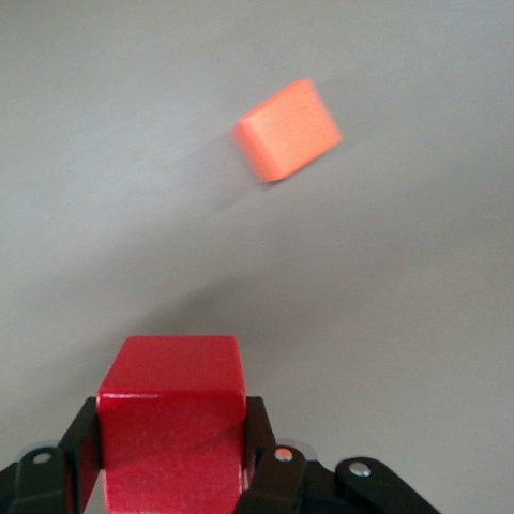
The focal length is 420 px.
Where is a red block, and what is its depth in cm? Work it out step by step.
Location: (172, 391)
Edges: (100, 425), (243, 425)
Apparent span = 243 − 100 = 143 px
True span ≈ 4.9 cm
Depth = focal length × true span / apparent span = 420 × 4.9 / 143 = 14.4 cm
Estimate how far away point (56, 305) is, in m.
0.325
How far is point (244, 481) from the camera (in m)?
0.146
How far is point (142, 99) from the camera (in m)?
0.310
